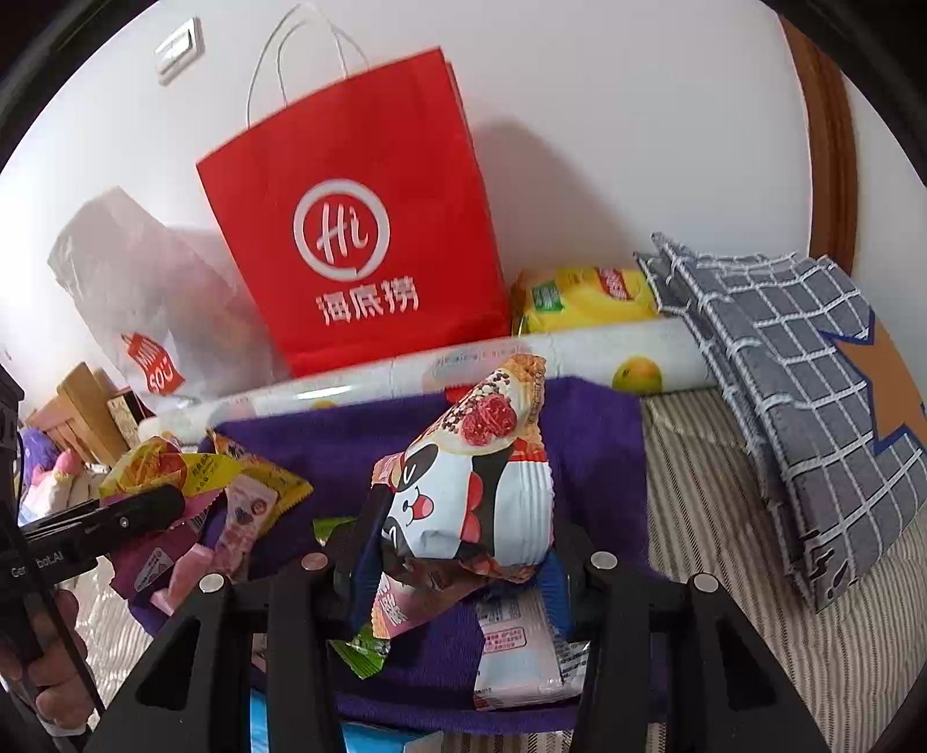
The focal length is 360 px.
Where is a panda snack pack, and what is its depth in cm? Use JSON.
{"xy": [471, 490], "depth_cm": 9.2}
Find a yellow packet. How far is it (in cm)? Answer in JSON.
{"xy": [288, 485], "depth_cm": 24.6}
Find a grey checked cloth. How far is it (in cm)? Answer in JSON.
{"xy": [758, 314], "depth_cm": 21.3}
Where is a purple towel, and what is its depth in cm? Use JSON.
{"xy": [590, 427], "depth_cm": 20.7}
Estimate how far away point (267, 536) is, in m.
0.222
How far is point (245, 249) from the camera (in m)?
0.252
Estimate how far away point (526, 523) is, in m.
0.089
